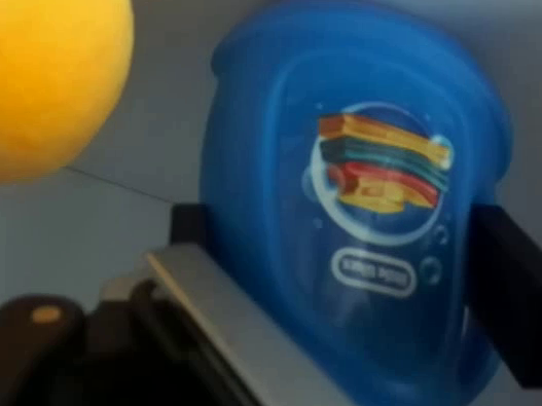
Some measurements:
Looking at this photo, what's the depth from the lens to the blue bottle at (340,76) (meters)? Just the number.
0.153
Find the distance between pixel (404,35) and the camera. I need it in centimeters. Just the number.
16.1
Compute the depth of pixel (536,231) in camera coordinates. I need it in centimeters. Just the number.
21.8
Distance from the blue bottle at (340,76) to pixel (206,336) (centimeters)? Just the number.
7.1
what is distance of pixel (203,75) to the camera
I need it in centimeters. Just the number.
22.3
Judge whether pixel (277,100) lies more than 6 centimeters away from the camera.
Yep
